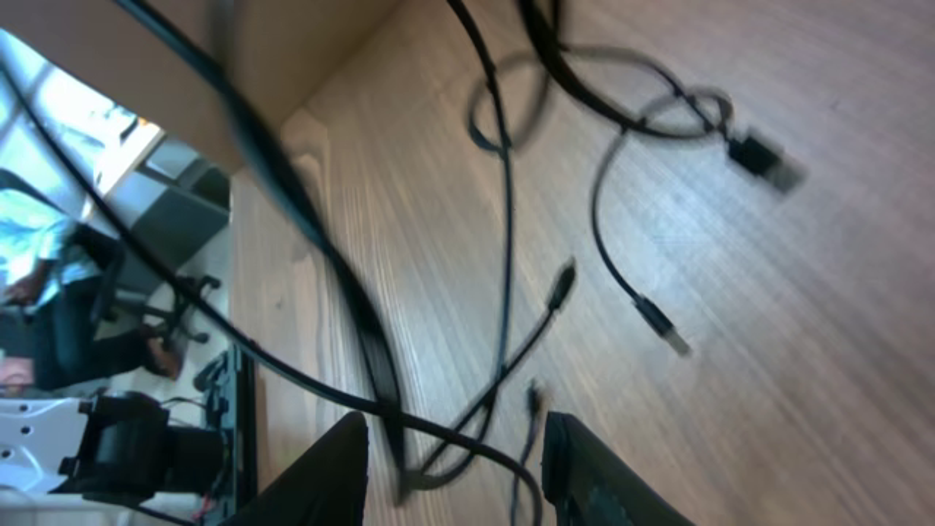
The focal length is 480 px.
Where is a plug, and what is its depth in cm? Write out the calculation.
Position in the image: (754, 152)
Edge pixels: (756, 175), (775, 144)
Span in the image = √((775 − 756)² + (175 − 144)²) = 36 px
Actual span ≈ 2.4 cm
Depth = focal length × actual span / span in the image = 480 × 2.4 / 36 = 32.0 cm
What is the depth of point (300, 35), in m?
0.713
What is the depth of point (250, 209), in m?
0.754
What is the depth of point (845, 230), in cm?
27.1
